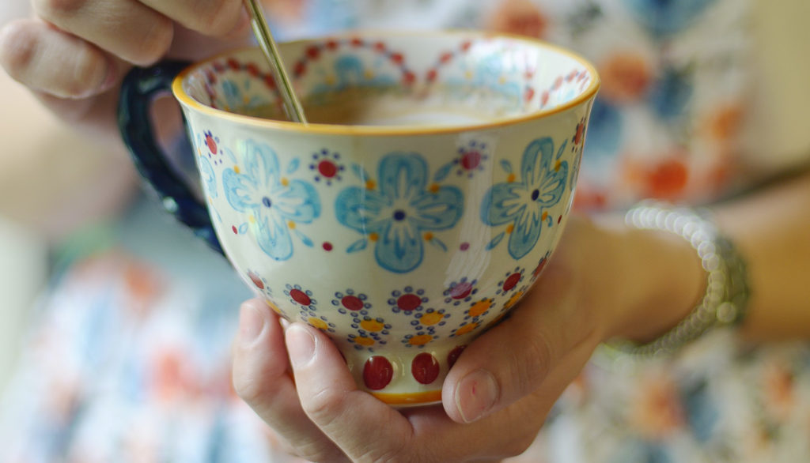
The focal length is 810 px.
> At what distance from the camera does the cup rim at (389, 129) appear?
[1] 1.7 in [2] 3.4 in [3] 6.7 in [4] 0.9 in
3
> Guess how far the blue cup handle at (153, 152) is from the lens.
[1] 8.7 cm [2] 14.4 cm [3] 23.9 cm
3
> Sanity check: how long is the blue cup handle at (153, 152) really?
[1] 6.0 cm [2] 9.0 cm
1
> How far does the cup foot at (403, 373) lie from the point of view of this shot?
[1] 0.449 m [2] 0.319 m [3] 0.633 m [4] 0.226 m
4
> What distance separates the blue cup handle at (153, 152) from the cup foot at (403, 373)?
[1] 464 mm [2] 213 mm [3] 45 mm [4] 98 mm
4
